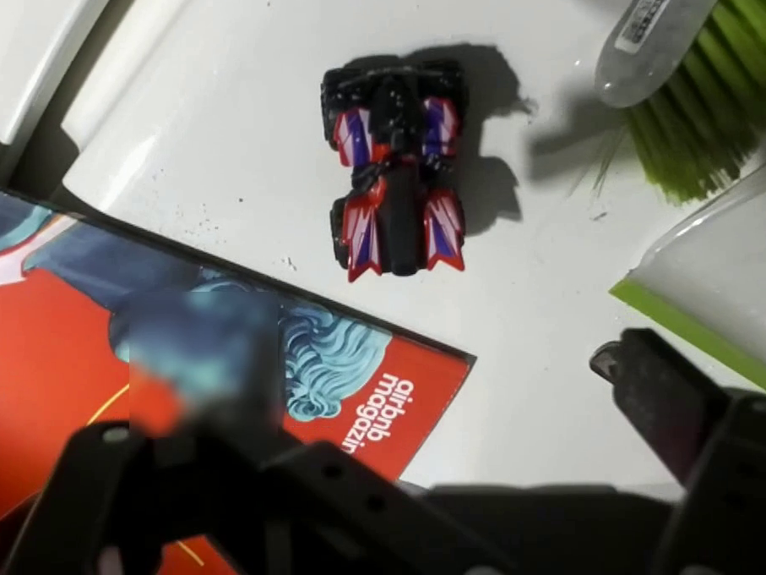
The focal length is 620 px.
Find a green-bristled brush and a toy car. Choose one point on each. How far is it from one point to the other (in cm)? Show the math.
Green-bristled brush: at (726, 30), depth ~ 23.4 cm
Toy car: at (396, 104), depth ~ 22.8 cm
Offset across the image ~ 12.9 cm
Depth offset = 23.4 - 22.8 = 0.6 cm
Distance = sqrt(offset across the image**2 + depth offset**2) = sqrt(12.9**2 + 0.6**2) = 12.9 cm
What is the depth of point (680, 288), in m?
0.296
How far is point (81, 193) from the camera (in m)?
0.275
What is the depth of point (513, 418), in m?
0.338
